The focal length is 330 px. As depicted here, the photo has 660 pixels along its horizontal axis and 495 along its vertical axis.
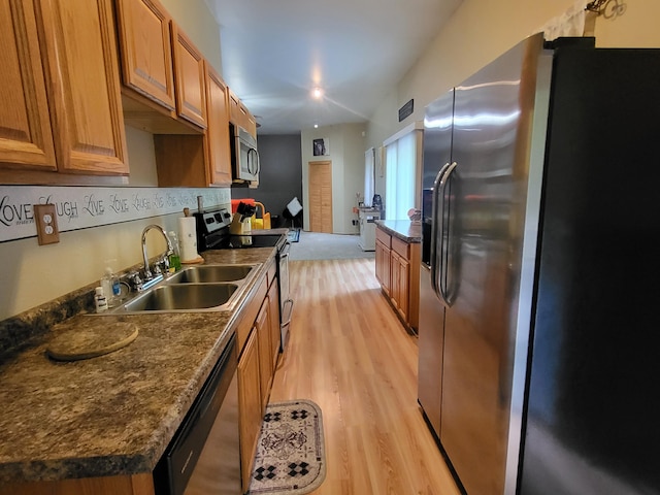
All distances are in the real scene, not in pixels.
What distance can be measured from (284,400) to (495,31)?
3031 mm

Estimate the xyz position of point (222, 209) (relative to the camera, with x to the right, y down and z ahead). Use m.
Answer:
(-0.99, -0.34, 3.04)

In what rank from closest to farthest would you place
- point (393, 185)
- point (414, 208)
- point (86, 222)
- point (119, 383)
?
point (119, 383)
point (86, 222)
point (414, 208)
point (393, 185)

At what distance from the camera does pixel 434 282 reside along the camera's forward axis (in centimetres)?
156

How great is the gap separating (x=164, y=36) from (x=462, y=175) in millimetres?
1407

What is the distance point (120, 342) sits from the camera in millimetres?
971

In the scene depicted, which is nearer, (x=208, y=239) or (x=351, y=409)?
(x=351, y=409)

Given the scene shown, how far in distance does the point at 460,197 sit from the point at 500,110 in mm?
384

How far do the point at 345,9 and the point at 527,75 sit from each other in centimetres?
273

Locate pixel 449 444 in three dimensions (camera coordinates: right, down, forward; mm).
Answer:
(582, 964, 1623)

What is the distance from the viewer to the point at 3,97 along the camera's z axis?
2.17 feet

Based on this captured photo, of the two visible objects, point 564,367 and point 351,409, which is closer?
point 564,367

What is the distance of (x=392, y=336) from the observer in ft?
10.2

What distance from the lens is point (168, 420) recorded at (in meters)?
0.67

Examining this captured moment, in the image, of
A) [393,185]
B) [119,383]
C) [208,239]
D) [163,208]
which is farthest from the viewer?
[393,185]

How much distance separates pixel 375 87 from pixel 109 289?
209 inches

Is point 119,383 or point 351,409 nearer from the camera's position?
point 119,383

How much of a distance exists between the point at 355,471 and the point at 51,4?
2.05m

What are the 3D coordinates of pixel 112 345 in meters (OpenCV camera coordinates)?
(-0.62, 0.28, 0.95)

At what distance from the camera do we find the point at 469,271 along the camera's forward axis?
1340 mm

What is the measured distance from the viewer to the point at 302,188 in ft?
32.7

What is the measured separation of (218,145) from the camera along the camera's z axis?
2.14 m

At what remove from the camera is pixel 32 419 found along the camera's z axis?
0.67 m
